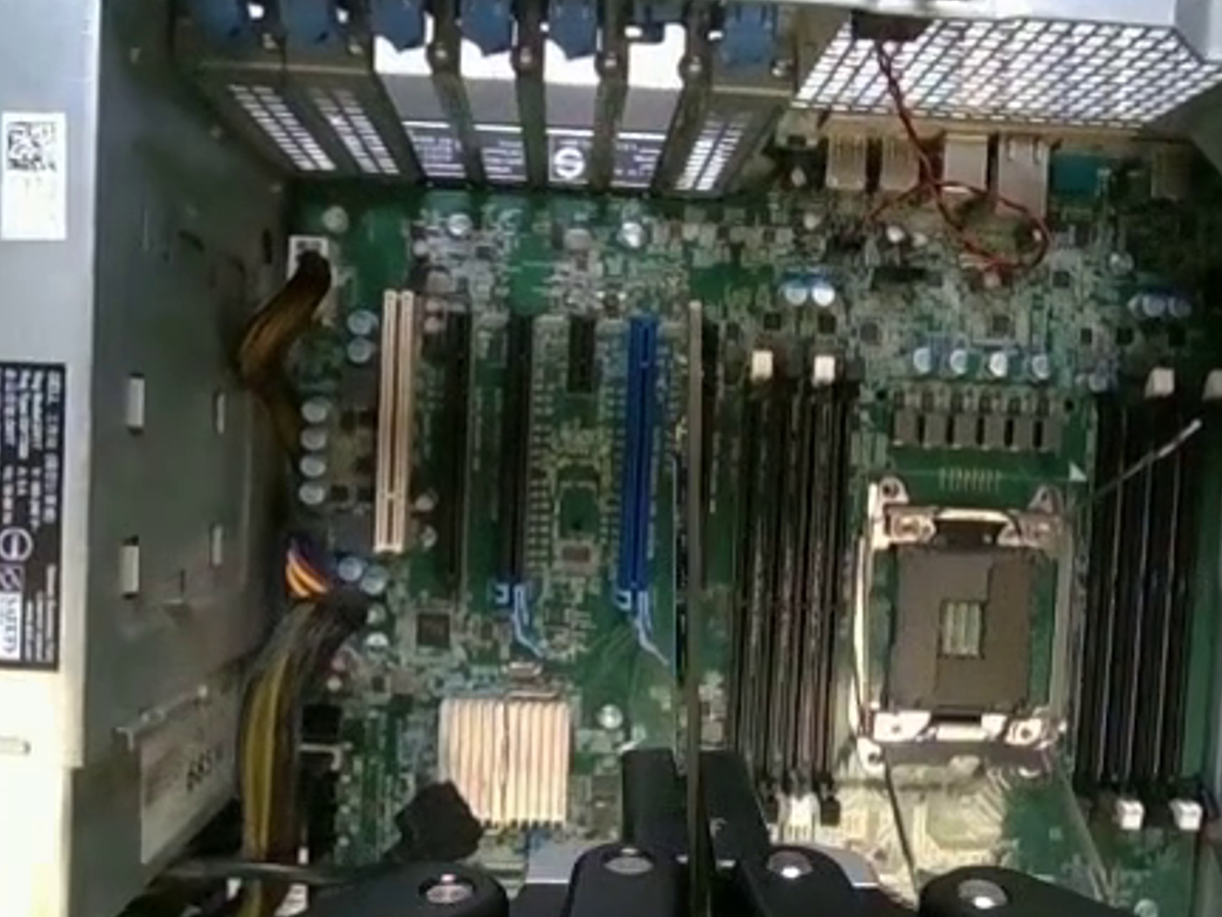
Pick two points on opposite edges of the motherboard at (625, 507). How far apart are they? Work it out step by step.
Real size ≈ 31.4 cm
Edge pixels: (293, 489), (1202, 540)
Apparent size = √((1202 − 293)² + (540 − 489)²) = 910 px
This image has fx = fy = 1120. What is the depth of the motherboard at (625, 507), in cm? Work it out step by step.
Depth = focal length × real size / apparent size = 1120 × 31.4 / 910 = 38.6 cm
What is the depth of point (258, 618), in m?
0.367
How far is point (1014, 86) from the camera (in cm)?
31.0
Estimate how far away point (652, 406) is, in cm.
37.0
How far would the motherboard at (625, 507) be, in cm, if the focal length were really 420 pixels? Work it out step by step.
Depth = focal length × real size / apparent size = 420 × 31.4 / 910 = 14.5 cm
